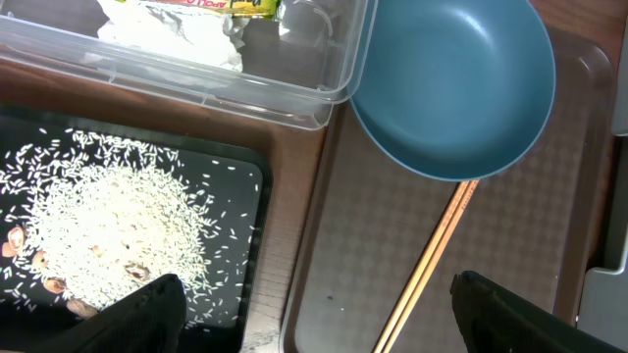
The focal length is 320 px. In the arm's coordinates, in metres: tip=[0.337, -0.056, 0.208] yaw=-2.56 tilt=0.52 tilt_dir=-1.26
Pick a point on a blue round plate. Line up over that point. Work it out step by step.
Blue round plate: at (452, 101)
Spot straight below the gripper: (280, 221)
Gap right in the image ≈ 0.177 m
Gap up in the image ≈ 0.125 m
Image right, in the arm's axes = (cos(yaw), sin(yaw)) = (cos(-2.56), sin(-2.56)) = (-0.836, -0.549)
Image up, in the arm's axes = (-sin(yaw), cos(yaw)) = (0.549, -0.836)
Move = gap right * image right + gap up * image up = 0.177 * (-0.836, -0.549) + 0.125 * (0.549, -0.836) = (-0.079, -0.202) m
Target = tip + move = (0.337, -0.056) + (-0.079, -0.202) = (0.258, -0.258) m
Length of the move = sqrt((-0.079)^2 + (-0.202)^2) = 0.217 m
Lined up to begin with (within 0.02 m)? 0.217 >= 0.02, so no
